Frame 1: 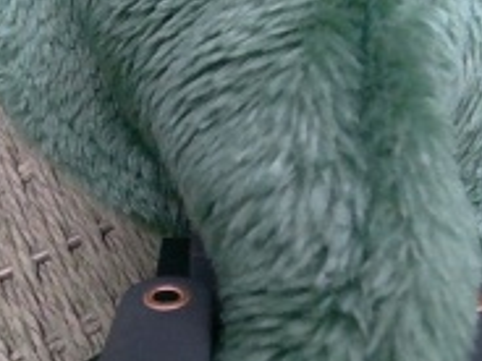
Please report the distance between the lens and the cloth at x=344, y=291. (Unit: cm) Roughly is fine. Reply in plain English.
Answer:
The cloth at x=344, y=291 lies at roughly 6 cm from the camera.
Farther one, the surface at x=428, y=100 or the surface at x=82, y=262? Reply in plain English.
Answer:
Measured from the camera, the farther of the surface at x=428, y=100 and the surface at x=82, y=262 is the surface at x=82, y=262.
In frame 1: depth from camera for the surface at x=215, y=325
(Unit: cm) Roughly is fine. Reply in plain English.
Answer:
Looking through the camera, the surface at x=215, y=325 is about 7 cm away.
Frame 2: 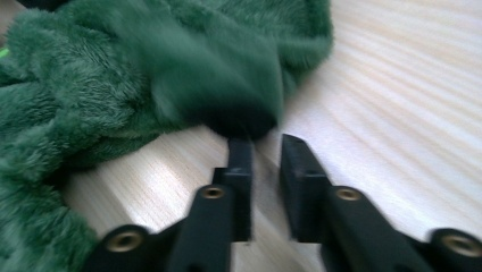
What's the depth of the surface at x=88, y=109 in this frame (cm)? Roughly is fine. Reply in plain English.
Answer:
The photo places the surface at x=88, y=109 at a depth of 11 cm.
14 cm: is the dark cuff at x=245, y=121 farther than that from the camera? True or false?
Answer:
false
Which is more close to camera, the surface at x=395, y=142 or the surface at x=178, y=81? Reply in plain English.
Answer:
Between the surface at x=178, y=81 and the surface at x=395, y=142, the nearer to the camera turns out to be the surface at x=178, y=81.
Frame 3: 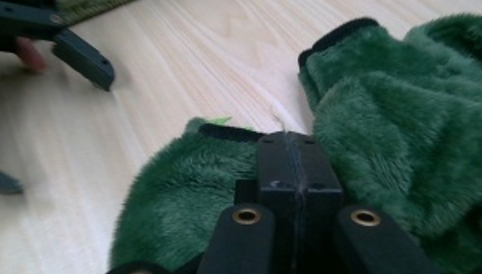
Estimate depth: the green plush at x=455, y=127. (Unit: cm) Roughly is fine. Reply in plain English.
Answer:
The range from the camera to the green plush at x=455, y=127 is 13 cm.
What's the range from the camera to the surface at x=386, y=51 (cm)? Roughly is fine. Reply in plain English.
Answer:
The depth at the surface at x=386, y=51 is 17 cm.
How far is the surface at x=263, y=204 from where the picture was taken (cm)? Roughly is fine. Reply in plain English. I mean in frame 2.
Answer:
From where the picture was taken, the surface at x=263, y=204 is about 11 cm away.
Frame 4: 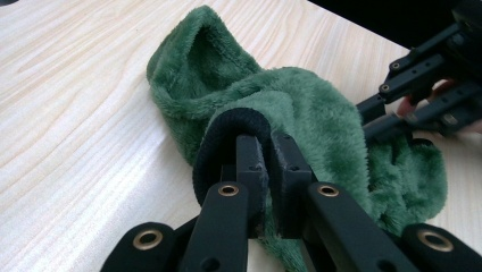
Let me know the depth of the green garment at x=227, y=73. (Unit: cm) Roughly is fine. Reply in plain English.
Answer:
The distance from the camera to the green garment at x=227, y=73 is 20 cm.
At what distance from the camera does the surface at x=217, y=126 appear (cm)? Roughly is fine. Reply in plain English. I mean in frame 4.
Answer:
The surface at x=217, y=126 appears at a camera distance of 10 cm.
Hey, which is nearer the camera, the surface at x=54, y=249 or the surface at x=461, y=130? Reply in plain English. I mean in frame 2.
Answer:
Depth-wise, of the surface at x=54, y=249 and the surface at x=461, y=130, the nearer is the surface at x=54, y=249.
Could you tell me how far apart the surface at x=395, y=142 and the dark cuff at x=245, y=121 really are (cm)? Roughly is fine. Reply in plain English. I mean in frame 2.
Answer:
The surface at x=395, y=142 and the dark cuff at x=245, y=121 sit about 8 cm from each other.
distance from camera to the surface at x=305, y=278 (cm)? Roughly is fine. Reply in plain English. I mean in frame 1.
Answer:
The surface at x=305, y=278 sits 7 cm from the camera.
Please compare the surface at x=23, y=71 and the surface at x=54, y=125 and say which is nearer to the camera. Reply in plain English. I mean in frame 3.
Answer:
Looking at the surface at x=23, y=71 and the surface at x=54, y=125, what sits nearer the lens is the surface at x=54, y=125.
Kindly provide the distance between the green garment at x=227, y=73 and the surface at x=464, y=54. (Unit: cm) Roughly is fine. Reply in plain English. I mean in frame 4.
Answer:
Between the green garment at x=227, y=73 and the surface at x=464, y=54, the distance is 17 cm.
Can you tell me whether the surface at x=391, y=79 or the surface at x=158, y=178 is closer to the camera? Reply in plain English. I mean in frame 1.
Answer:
Of the two, the surface at x=391, y=79 and the surface at x=158, y=178, the one nearest the camera is the surface at x=391, y=79.
